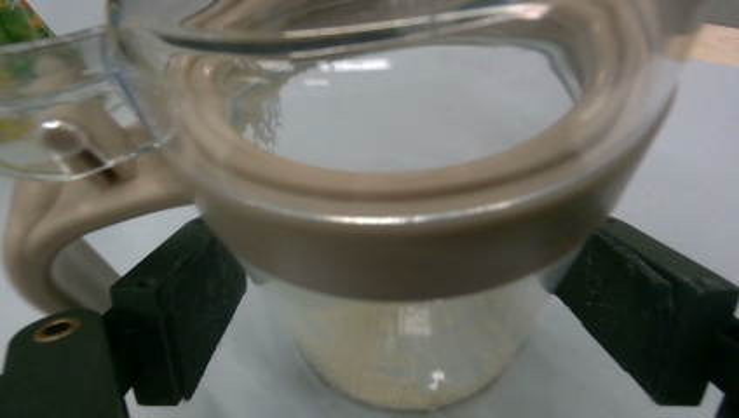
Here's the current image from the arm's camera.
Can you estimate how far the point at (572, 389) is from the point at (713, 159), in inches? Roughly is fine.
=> 5
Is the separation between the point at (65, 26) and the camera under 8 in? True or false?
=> False.
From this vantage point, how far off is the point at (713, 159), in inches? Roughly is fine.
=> 6
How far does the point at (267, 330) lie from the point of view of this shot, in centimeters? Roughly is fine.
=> 13
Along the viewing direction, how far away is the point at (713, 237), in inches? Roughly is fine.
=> 5
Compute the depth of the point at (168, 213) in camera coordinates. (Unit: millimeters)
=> 168
